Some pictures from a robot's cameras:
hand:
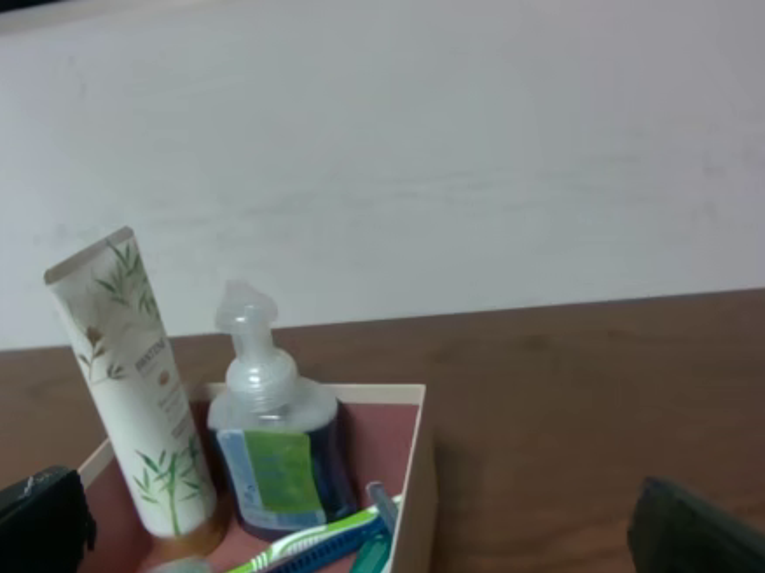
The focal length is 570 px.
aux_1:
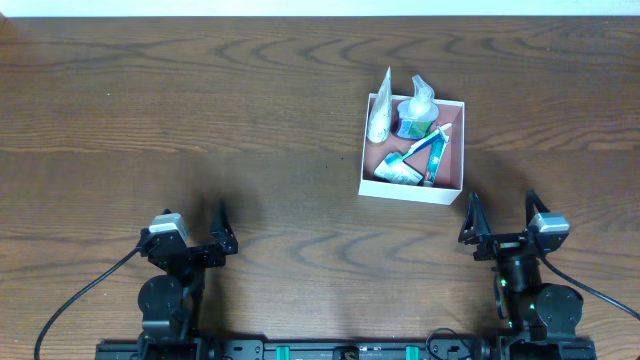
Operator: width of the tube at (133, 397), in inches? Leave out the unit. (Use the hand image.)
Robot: 1.9
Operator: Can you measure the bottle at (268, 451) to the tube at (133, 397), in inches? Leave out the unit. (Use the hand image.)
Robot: 3.2
